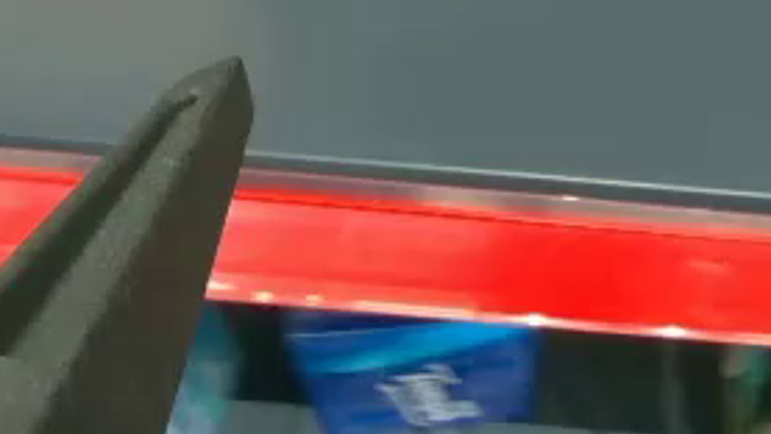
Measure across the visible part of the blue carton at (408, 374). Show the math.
Physical span ~ 15.2 cm
Edge pixels: (299, 374), (535, 374)
Apparent span = 535 - 299 = 236 px
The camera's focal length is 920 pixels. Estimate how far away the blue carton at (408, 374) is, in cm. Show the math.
Depth = focal length * physical span / apparent span = 920 * 15.2 / 236 = 59.3 cm
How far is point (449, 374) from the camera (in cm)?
58.7
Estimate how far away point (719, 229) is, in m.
0.274
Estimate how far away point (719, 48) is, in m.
0.319
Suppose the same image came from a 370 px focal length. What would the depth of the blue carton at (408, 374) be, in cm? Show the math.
Depth = focal length * physical span / apparent span = 370 * 15.2 / 236 = 23.8 cm
